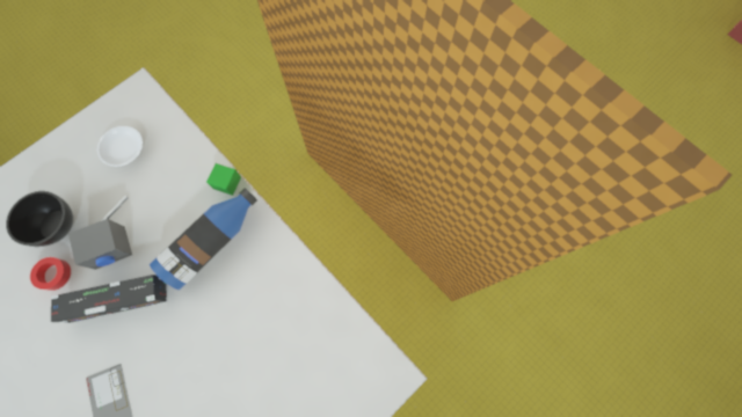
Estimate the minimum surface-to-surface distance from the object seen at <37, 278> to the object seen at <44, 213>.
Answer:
0.7 inches
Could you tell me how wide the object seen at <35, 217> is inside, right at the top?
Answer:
3.3 inches
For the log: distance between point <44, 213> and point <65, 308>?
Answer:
7.4 inches
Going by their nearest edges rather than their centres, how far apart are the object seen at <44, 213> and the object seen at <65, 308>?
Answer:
3.3 inches
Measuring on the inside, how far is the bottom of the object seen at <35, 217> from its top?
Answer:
1.7 inches
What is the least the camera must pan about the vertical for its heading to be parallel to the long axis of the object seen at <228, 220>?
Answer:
41 degrees
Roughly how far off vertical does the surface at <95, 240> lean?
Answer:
90 degrees
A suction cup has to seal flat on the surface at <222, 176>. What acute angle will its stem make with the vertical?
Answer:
0 degrees
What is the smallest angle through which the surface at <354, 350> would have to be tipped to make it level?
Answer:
0 degrees
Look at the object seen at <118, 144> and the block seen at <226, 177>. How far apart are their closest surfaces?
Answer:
5.6 inches
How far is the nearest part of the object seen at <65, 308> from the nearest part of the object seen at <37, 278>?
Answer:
0.9 inches
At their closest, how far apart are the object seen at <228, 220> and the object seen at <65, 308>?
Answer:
0.3 inches
